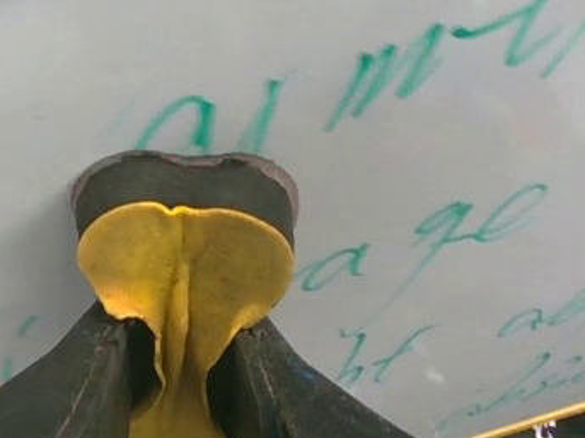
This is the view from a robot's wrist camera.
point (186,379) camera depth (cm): 12.9
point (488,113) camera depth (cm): 13.9
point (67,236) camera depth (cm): 12.8
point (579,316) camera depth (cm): 23.4
